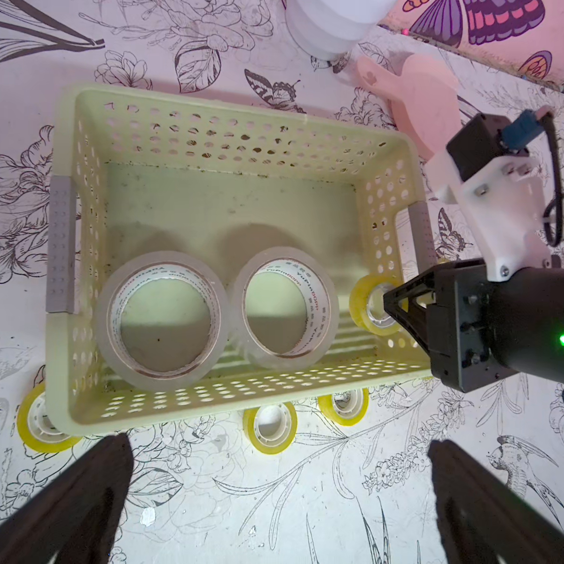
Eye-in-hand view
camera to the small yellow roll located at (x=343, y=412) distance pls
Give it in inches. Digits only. 12.1
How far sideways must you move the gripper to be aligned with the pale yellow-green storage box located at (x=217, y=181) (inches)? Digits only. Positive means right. -2.5
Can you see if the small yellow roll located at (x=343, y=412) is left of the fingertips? Nope.
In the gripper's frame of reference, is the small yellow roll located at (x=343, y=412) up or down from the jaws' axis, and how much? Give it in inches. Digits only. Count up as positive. -6.3
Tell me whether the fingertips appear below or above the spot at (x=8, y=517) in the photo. Above.
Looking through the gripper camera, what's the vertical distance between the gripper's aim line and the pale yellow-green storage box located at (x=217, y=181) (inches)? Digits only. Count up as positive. 1.0
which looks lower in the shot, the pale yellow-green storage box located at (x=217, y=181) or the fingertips The fingertips.
